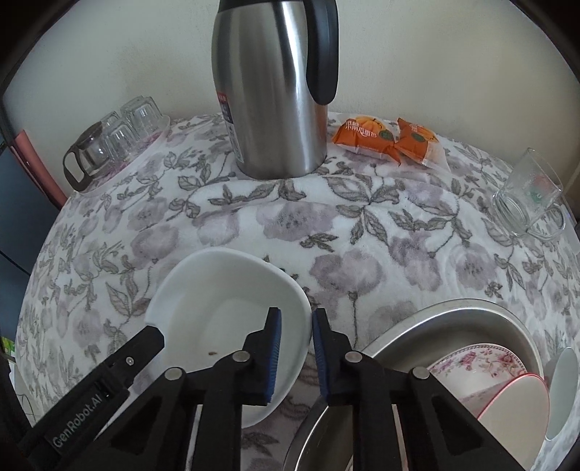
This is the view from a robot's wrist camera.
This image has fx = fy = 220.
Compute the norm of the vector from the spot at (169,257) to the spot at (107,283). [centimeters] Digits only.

10.4

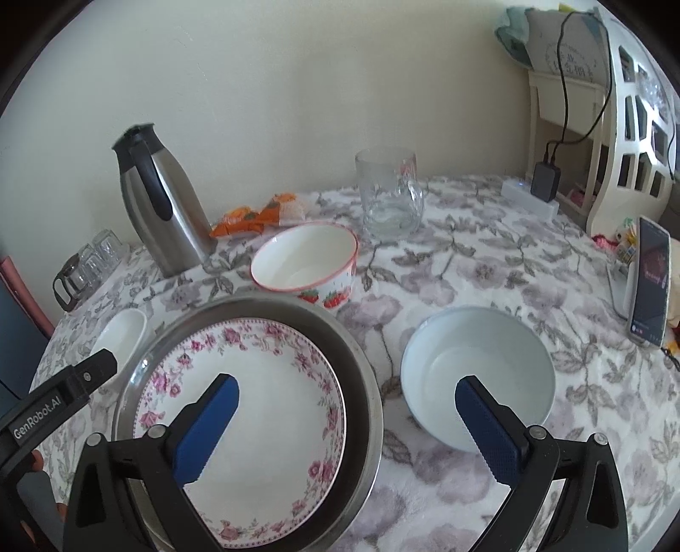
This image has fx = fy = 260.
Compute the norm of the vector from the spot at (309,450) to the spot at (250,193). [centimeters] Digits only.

54.1

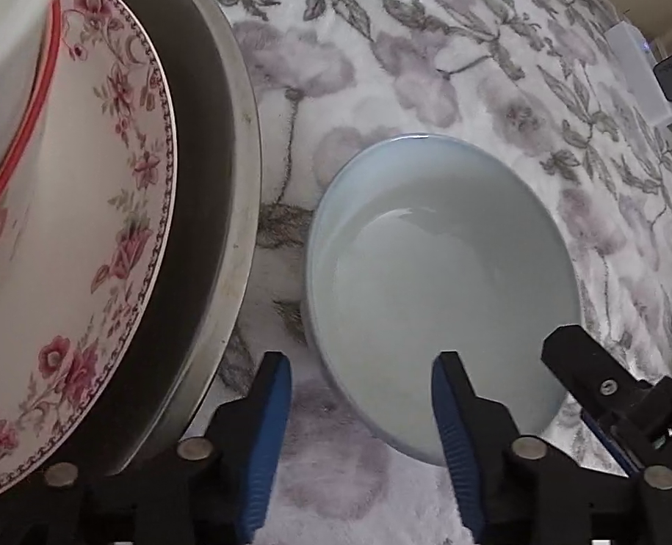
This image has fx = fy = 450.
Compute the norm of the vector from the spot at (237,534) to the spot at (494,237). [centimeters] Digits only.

14.7

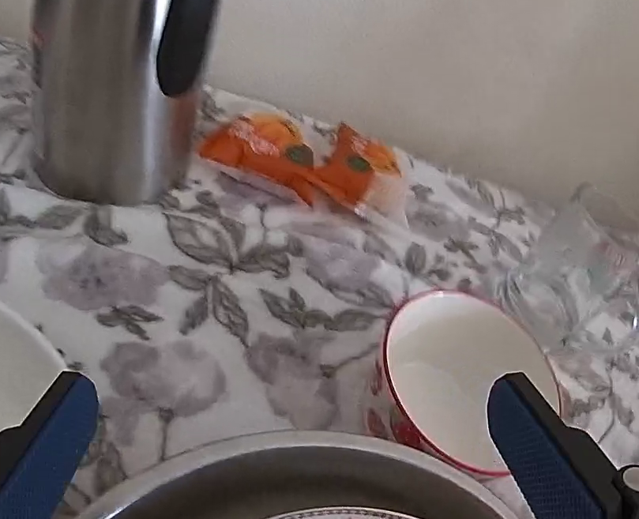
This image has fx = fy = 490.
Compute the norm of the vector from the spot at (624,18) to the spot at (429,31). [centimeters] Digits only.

22.5

